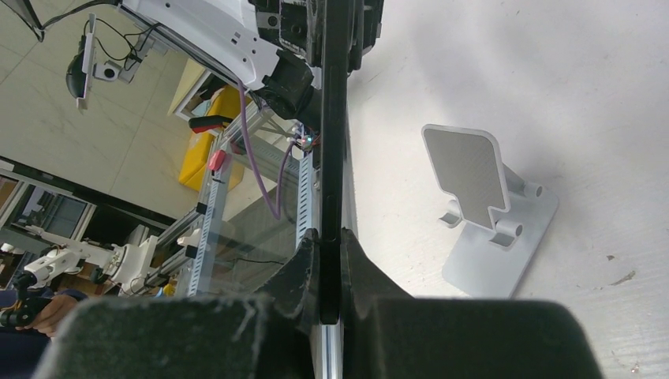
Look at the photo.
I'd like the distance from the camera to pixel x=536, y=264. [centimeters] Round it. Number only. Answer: 28
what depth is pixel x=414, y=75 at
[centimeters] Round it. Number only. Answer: 50
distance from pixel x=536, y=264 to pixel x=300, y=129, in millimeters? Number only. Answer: 505
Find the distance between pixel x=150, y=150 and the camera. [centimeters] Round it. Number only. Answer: 273
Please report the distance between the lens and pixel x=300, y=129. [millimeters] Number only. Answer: 688
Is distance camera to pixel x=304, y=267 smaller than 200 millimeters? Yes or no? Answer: Yes
